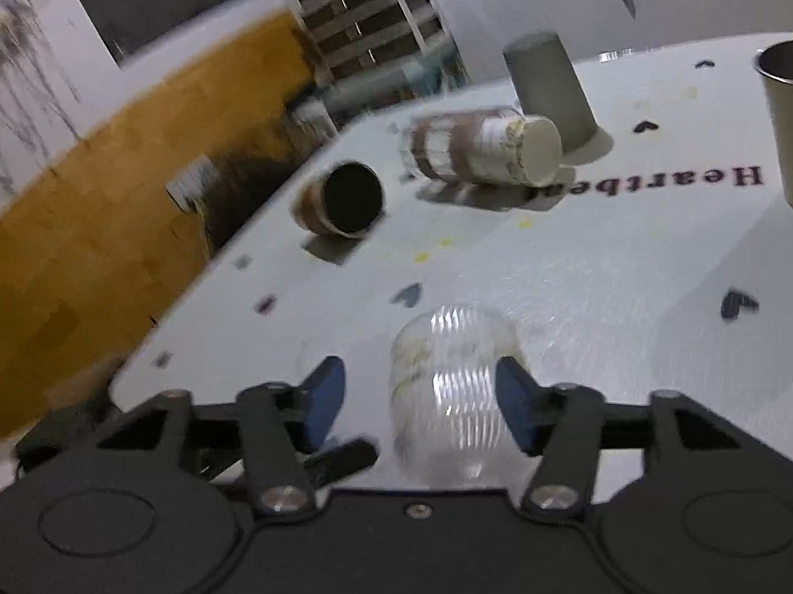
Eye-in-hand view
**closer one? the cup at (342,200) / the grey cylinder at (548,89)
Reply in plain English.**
The grey cylinder sits closer.

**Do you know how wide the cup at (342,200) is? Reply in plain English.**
Probably around 0.084 meters.

